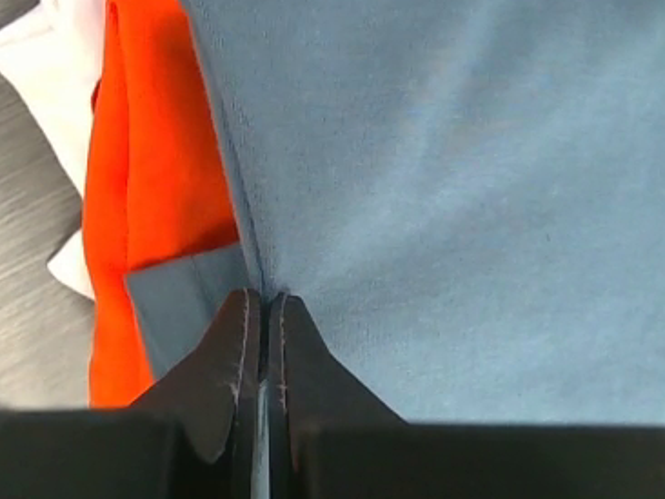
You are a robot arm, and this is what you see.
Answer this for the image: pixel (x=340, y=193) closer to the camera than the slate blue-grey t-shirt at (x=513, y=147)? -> Yes
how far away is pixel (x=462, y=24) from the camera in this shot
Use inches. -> 7.5in
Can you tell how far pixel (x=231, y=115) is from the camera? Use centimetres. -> 16.0cm
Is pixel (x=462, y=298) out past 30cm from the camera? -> No
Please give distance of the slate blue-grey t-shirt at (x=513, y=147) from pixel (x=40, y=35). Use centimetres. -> 15.6cm
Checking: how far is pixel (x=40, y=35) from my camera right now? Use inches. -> 9.0in
